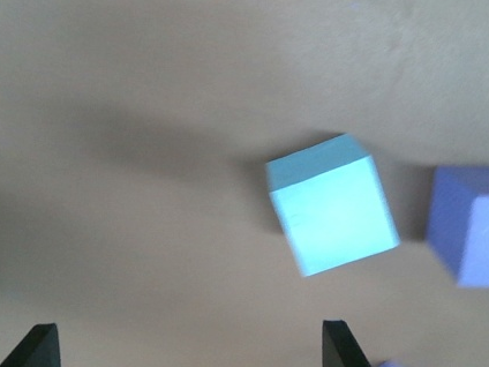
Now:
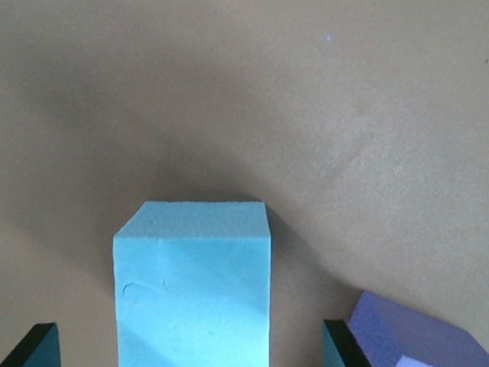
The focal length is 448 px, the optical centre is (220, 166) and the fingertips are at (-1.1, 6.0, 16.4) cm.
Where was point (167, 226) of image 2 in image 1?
[297, 173]
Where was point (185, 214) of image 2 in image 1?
[302, 161]
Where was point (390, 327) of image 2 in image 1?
[461, 184]
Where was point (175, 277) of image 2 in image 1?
[319, 201]
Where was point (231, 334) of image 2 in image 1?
[361, 223]
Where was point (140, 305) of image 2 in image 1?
[303, 226]
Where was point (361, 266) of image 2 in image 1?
[429, 150]
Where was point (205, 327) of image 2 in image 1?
[346, 225]
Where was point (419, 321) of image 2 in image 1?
[481, 172]
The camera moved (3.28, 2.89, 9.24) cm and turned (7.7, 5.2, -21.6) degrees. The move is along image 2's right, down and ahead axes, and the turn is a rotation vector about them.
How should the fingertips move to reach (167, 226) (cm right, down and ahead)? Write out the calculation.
Same point in image 1: (297, 173)
Lens distortion: small
Corrected for the turn = (297, 173) rotated by (-7.7, -5.2, 21.6) degrees = (238, 252)
Disparity in x = 238 - 167 = 71 px
Pixels from centre = 238 - 220 = 18 px
Depth = (focal length * move right - pixels from centre * move ahead) / disparity = (448 * 3.28 - 18 * 9.24) / 71 = (1469.44 - 166.32) / 71 = 1303.12 / 71 = 18.4 cm
Right of the camera = (x - centre x) * depth / focal length = (167 - 220) * 18.4 / 448 = -2.2 cm
Down from the camera = (y - centre y) * depth / focal length = (226 - 166) * 18.4 / 448 = 2.5 cm
Offset = (right, down, depth) - fingertips = (-2.2, 2.5, 18.4) - (-1.1, 6.0, 16.4) = (-1.1, -3.5, 2.0) cm
Between the fingers? no
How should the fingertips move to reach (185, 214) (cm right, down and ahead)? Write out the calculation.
Same point in image 1: (302, 161)
Lens distortion: small
Corrected for the turn = (302, 161) rotated by (-7.7, -5.2, 21.6) degrees = (247, 243)
Disparity in x = 247 - 185 = 62 px
Pixels from centre = 247 - 220 = 27 px
Depth = (focal length * move right - pixels from centre * move ahead) / disparity = (448 * 3.28 - 27 * 9.24) / 62 = (1469.44 - 249.48) / 62 = 1219.96 / 62 = 19.7 cm
Right of the camera = (x - centre x) * depth / focal length = (185 - 220) * 19.7 / 448 = -1.5 cm
Down from the camera = (y - centre y) * depth / focal length = (214 - 166) * 19.7 / 448 = 2.1 cm
Offset = (right, down, depth) - fingertips = (-1.5, 2.1, 19.7) - (-1.1, 6.0, 16.4) = (-0.4, -3.9, 3.3) cm
Between the fingers? no
